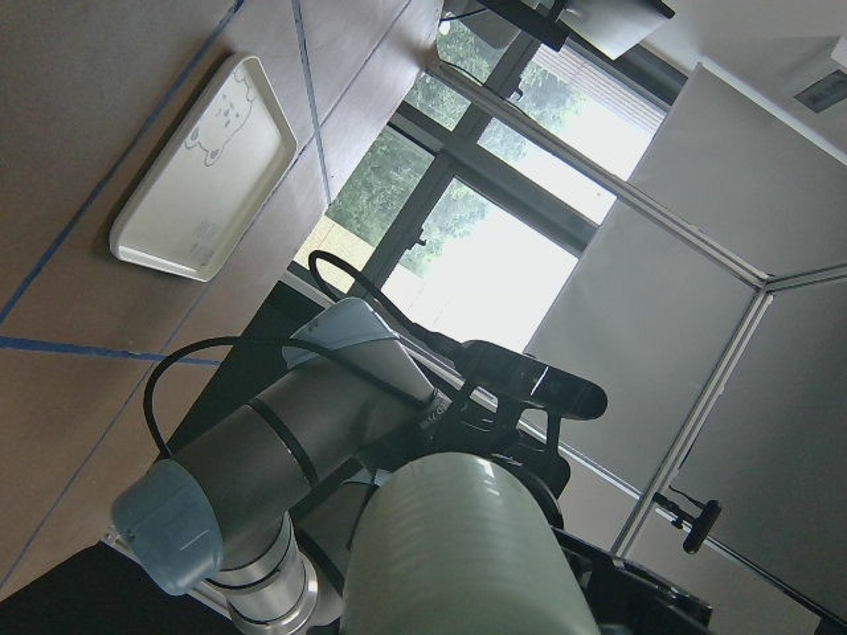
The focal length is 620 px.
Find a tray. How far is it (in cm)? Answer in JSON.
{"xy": [230, 151], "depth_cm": 66.6}
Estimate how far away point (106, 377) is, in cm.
72.4
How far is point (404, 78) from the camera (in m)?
1.251
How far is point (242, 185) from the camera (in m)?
0.760
